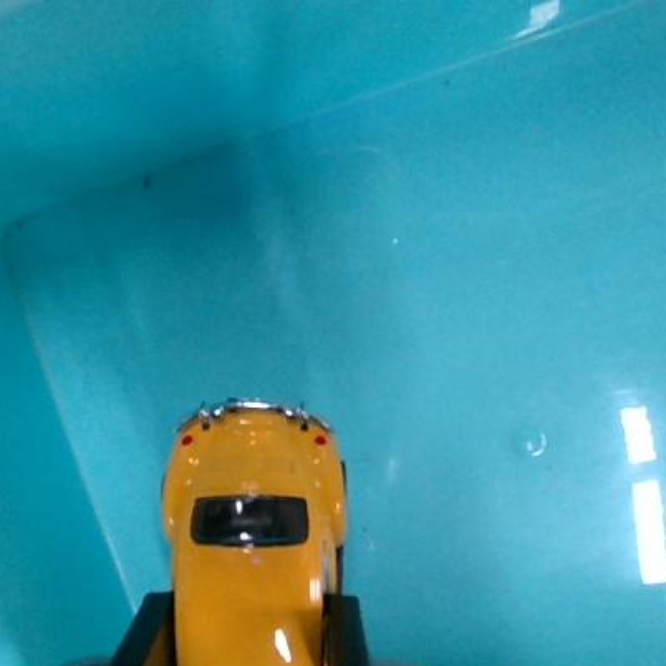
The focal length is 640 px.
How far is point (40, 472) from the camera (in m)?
0.209
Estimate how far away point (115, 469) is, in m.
0.225
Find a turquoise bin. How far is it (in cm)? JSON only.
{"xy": [509, 232], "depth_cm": 18.2}
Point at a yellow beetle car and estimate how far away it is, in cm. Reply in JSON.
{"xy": [254, 479], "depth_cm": 14.2}
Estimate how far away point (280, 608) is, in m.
0.136
